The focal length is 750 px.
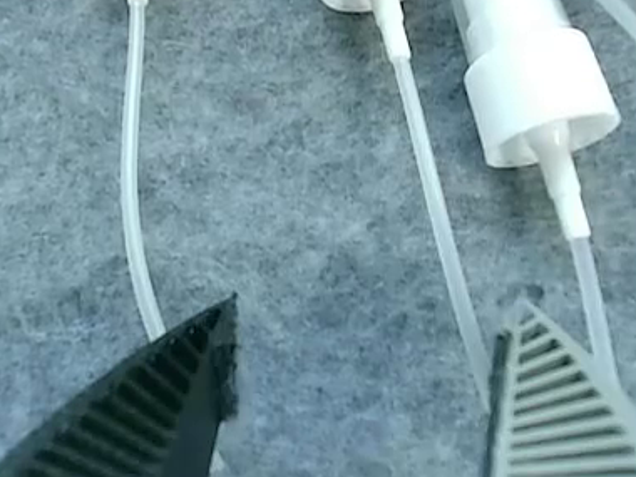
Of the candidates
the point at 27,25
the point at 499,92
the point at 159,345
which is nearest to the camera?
the point at 159,345

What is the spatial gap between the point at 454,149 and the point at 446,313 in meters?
0.03

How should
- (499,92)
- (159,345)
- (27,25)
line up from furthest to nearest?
(27,25) > (499,92) > (159,345)

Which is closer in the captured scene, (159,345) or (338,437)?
(159,345)

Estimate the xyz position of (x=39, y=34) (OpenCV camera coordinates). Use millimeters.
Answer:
(-62, -45, 162)

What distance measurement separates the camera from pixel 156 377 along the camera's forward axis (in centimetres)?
10.7

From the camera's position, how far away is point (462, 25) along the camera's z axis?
0.15m

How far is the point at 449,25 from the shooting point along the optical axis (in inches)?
6.17

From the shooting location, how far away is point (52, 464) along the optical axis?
0.298 ft

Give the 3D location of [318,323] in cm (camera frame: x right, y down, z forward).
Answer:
(0.0, 1.6, 14.5)

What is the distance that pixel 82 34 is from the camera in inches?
6.35

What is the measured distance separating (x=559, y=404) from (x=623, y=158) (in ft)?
0.21

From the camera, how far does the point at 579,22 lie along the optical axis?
0.15 metres

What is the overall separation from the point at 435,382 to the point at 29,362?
78 mm

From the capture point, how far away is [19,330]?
14.7cm

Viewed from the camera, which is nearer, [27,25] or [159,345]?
[159,345]

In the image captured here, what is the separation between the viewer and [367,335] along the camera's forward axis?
144 millimetres

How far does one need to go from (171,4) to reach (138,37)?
11mm

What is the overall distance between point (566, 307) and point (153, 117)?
0.291ft

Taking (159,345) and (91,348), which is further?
(91,348)

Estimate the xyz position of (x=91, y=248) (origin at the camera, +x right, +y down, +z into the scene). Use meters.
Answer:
(-0.046, 0.002, 0.150)

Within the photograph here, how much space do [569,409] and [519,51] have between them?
0.213ft

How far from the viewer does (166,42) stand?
15.9 cm
